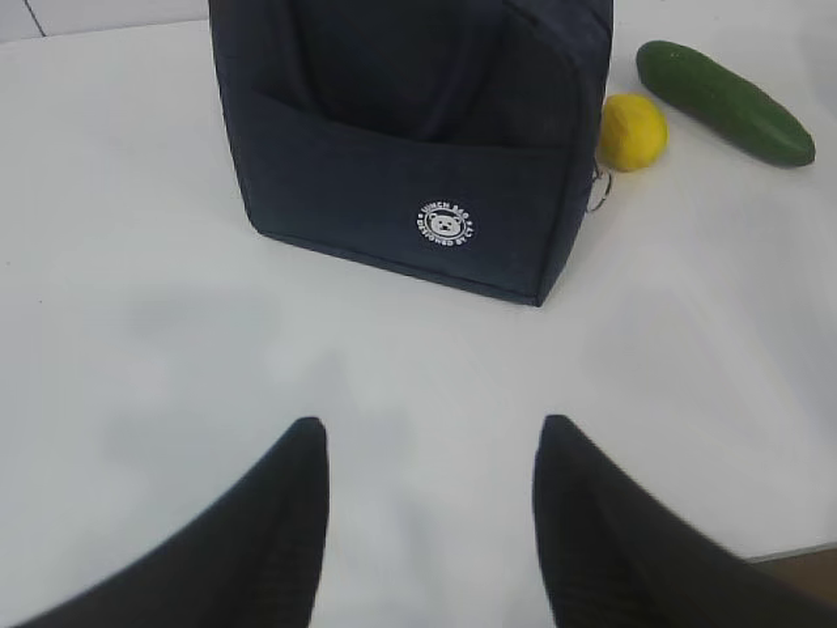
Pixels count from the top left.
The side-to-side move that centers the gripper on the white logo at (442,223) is 1.1 cm right.
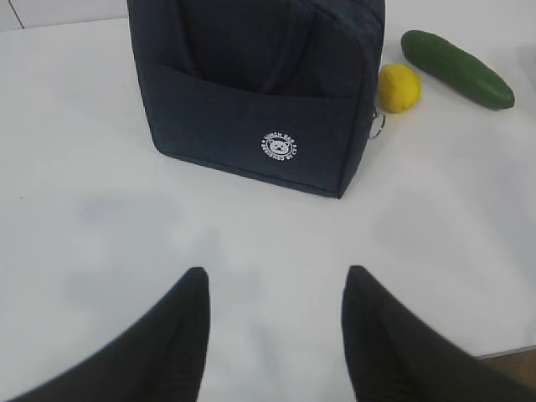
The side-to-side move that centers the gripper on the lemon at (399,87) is 14.9 cm right.
